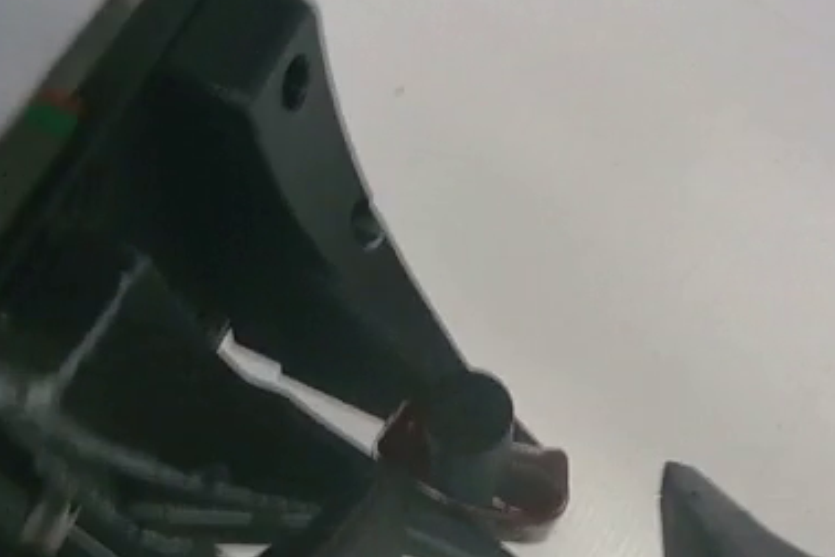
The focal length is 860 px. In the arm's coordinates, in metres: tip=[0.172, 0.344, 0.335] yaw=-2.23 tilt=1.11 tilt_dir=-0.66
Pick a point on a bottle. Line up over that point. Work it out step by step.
Bottle: pixel (533, 482)
Going straight down, the gripper lands at: (531, 497)
Error right in the picture ≈ 0.000 m
Error up in the picture ≈ 0.003 m
Picture right, in the arm's axes = (cos(yaw), sin(yaw)) = (cos(-2.23), sin(-2.23)) = (-0.612, -0.790)
Picture up, in the arm's axes = (-sin(yaw), cos(yaw)) = (0.790, -0.612)
Move = error right × picture right + error up × picture up = 0.000 × (-0.612, -0.790) + 0.003 × (0.790, -0.612) = (0.002, -0.002) m
Target = tip + move = (0.172, 0.344) + (0.002, -0.002) = (0.174, 0.342) m
Distance to move = √(0.002² + (-0.002)²) = 0.003 m
Lined up to begin with (within 0.02 m)? 0.003 < 0.02, so yes
